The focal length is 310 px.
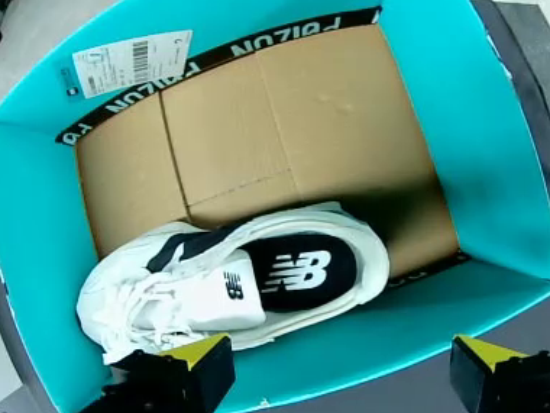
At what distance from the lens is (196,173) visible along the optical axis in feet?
1.017

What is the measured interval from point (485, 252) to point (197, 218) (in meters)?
0.279

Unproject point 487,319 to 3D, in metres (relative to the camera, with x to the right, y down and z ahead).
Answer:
(0.114, 0.062, 0.128)

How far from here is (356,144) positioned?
288mm

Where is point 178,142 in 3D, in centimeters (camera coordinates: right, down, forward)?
(-10.6, -6.8, 31.4)

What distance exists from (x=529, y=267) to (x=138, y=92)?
395 millimetres

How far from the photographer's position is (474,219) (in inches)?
8.86

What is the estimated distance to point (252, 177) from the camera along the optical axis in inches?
11.88

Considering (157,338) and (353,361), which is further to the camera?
(157,338)

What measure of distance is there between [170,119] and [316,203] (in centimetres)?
18.6

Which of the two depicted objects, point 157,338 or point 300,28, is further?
point 300,28

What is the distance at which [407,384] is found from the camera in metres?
0.278

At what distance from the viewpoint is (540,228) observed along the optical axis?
5.32 inches

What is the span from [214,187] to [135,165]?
10.3 cm

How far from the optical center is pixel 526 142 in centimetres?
13.1

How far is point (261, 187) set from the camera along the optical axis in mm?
300

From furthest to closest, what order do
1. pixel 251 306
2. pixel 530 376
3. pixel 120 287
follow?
pixel 120 287, pixel 251 306, pixel 530 376
